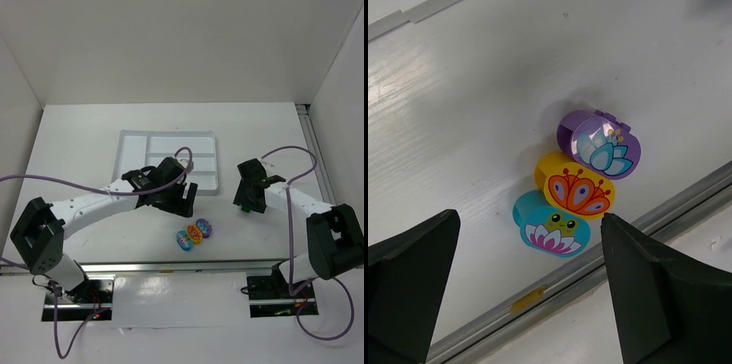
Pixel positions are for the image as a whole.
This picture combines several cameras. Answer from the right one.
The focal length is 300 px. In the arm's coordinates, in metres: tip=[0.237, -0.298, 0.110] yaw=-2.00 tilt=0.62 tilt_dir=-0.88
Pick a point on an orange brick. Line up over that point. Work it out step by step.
Orange brick: at (575, 184)
Where the gripper would land: (496, 166)
Gap right in the image ≈ 0.055 m
Gap up in the image ≈ -0.010 m
Image right, in the arm's axes = (cos(yaw), sin(yaw)) = (cos(-2.00), sin(-2.00)) = (-0.416, -0.909)
Image up, in the arm's axes = (-sin(yaw), cos(yaw)) = (0.909, -0.416)
Move = gap right × image right + gap up × image up = 0.055 × (-0.416, -0.909) + (-0.010) × (0.909, -0.416) = (-0.032, -0.046) m
Goal = tip + move = (0.237, -0.298) + (-0.032, -0.046) = (0.205, -0.344) m
Length of the move = √((-0.032)² + (-0.046)²) = 0.056 m
Lined up already (within 0.02 m)? 0.056 ≥ 0.02, so no
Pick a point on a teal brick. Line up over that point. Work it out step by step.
Teal brick: at (550, 223)
Where the gripper would land: (496, 166)
Gap right in the image ≈ 0.037 m
Gap up in the image ≈ -0.040 m
Image right, in the arm's axes = (cos(yaw), sin(yaw)) = (cos(-2.00), sin(-2.00)) = (-0.416, -0.909)
Image up, in the arm's axes = (-sin(yaw), cos(yaw)) = (0.909, -0.416)
Move = gap right × image right + gap up × image up = 0.037 × (-0.416, -0.909) + (-0.040) × (0.909, -0.416) = (-0.052, -0.017) m
Goal = tip + move = (0.237, -0.298) + (-0.052, -0.017) = (0.185, -0.315) m
Length of the move = √((-0.052)² + (-0.017)²) = 0.055 m
Lined up already (within 0.02 m)? 0.055 ≥ 0.02, so no
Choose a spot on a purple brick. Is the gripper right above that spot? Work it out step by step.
Purple brick: at (600, 145)
Where the gripper would land: (496, 166)
Gap right in the image ≈ 0.073 m
Gap up in the image ≈ 0.020 m
Image right, in the arm's axes = (cos(yaw), sin(yaw)) = (cos(-2.00), sin(-2.00)) = (-0.416, -0.909)
Image up, in the arm's axes = (-sin(yaw), cos(yaw)) = (0.909, -0.416)
Move = gap right × image right + gap up × image up = 0.073 × (-0.416, -0.909) + 0.020 × (0.909, -0.416) = (-0.012, -0.075) m
Goal = tip + move = (0.237, -0.298) + (-0.012, -0.075) = (0.225, -0.373) m
Length of the move = √((-0.012)² + (-0.075)²) = 0.076 m
Lined up (within 0.02 m)? 0.076 ≥ 0.02, so no
